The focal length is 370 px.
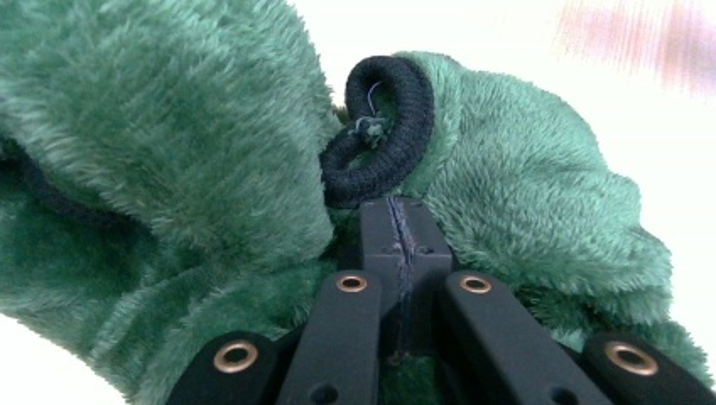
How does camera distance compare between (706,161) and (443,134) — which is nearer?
(443,134)

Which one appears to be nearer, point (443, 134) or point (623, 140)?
point (443, 134)

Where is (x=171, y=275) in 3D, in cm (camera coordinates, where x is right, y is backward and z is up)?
(-4.8, -9.3, -1.9)

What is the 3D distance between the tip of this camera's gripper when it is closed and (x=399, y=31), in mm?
103

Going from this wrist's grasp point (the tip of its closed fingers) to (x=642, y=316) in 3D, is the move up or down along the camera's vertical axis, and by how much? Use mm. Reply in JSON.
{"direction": "down", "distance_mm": 17}

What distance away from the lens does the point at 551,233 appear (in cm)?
8.3

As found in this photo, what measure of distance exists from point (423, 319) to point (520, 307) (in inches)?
0.92

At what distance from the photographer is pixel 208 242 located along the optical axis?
0.082 meters

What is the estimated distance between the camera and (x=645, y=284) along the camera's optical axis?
2.99 inches

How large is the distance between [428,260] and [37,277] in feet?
0.291

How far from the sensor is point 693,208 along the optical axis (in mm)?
143

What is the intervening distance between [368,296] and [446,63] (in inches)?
2.85

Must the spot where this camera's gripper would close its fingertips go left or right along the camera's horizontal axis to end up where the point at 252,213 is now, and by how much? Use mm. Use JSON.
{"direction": "left", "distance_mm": 32}

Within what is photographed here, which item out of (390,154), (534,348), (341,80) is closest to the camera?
(534,348)

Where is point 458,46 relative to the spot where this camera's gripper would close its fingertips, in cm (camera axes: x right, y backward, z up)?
(3.7, -5.5, 8.0)

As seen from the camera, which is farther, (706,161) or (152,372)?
(706,161)

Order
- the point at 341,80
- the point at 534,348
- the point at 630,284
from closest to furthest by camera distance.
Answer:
the point at 534,348 < the point at 630,284 < the point at 341,80

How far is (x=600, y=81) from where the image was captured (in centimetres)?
16.8

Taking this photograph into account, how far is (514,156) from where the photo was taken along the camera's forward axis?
9.3 cm

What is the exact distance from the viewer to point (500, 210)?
90 mm

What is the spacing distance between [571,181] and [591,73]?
0.114m

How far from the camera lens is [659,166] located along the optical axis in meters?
0.150

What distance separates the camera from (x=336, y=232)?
0.104 meters

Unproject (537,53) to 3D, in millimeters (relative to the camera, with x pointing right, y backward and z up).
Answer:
(85, -171, 71)

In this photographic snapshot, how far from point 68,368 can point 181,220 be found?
5.5 centimetres

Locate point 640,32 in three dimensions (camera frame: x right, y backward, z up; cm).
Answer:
(14.4, -18.5, 8.6)

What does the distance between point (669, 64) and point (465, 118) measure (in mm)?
150
